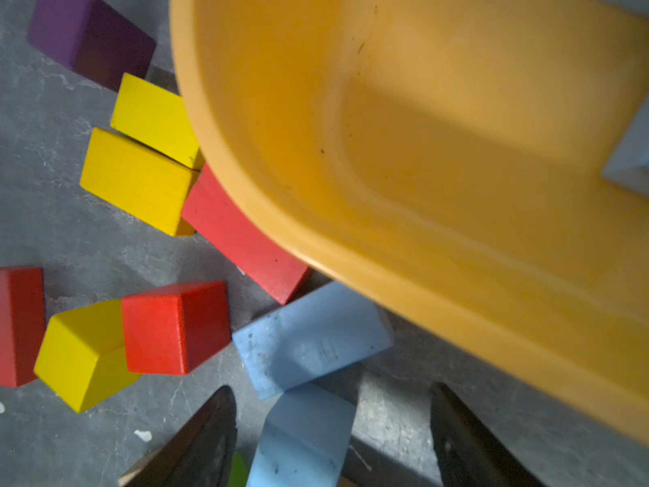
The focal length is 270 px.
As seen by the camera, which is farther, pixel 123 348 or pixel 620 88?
pixel 123 348

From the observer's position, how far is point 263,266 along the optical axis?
0.109 m

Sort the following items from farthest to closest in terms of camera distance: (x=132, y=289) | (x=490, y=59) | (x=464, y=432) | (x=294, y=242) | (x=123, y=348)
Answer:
(x=132, y=289) > (x=123, y=348) > (x=490, y=59) > (x=464, y=432) > (x=294, y=242)

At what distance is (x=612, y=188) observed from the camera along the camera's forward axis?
85mm

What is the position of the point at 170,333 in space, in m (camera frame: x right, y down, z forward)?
(-0.058, 0.032, 0.105)

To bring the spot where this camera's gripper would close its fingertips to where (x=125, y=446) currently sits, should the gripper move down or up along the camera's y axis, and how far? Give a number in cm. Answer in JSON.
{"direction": "down", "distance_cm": 5.4}

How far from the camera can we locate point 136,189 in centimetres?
12.6

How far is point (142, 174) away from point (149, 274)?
48 mm

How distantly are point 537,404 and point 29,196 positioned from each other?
0.273 m

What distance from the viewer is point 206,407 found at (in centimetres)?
8.2

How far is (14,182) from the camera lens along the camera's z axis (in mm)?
168

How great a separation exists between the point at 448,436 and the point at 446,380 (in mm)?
29

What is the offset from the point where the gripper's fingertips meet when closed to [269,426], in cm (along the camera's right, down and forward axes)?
(-2.2, 0.9, 0.0)

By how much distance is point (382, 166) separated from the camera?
10.4 cm

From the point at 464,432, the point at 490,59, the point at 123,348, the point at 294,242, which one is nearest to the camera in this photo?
the point at 294,242

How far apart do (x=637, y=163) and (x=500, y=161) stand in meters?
0.033

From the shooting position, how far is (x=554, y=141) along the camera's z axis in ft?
0.292

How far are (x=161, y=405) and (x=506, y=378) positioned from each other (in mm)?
163

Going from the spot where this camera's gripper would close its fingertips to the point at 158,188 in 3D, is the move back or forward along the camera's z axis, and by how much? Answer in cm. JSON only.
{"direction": "forward", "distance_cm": 2.7}

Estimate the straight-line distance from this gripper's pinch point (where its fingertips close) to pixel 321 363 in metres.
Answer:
0.012

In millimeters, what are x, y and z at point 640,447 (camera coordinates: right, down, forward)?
(108, 64, 90)

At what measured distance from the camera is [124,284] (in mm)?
148

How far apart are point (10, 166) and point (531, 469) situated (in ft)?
0.982

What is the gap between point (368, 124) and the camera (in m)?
0.106

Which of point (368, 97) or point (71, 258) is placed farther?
point (71, 258)

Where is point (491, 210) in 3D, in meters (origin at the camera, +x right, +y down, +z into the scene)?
(0.059, -0.011, 0.095)
